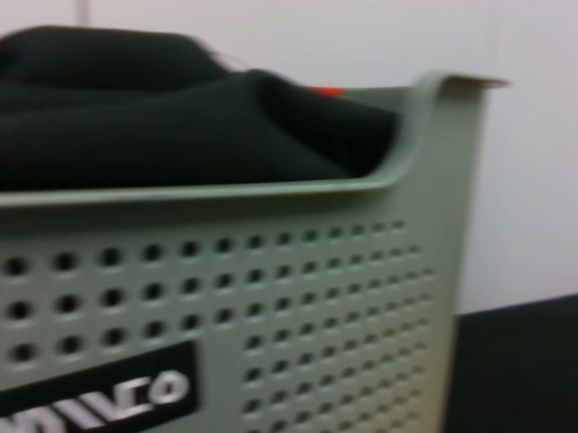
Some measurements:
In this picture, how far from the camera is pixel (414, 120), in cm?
around 18.1 centimeters
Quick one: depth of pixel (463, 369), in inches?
around 21.3 inches
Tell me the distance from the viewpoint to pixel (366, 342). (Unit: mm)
around 213 millimeters
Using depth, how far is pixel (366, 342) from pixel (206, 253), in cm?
around 8.6 centimeters
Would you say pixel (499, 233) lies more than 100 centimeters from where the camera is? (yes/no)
no
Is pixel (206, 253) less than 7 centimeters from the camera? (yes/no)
no
